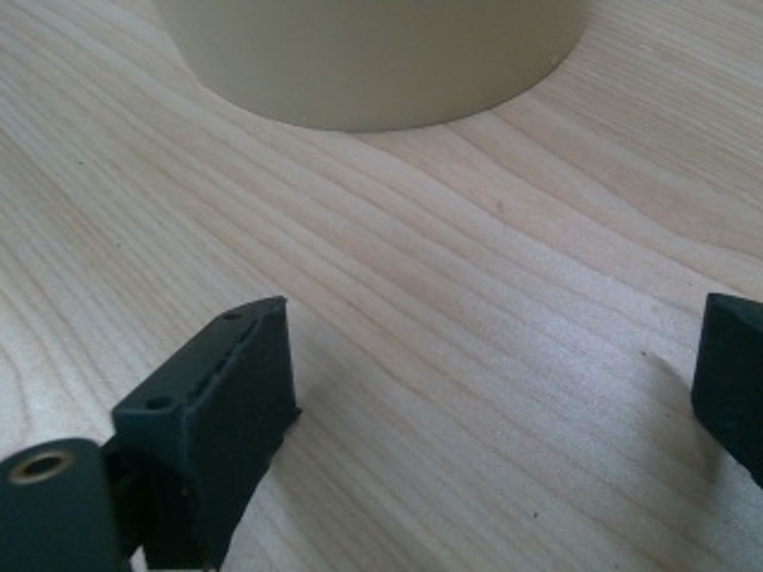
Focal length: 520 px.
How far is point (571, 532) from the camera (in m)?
0.091
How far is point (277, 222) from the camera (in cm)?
12.3
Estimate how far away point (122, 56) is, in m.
0.153
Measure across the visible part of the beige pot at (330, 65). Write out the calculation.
True size ≈ 10.0 cm
Edges: (189, 65), (554, 65)
Size in pixels = 554 - 189 = 365 px
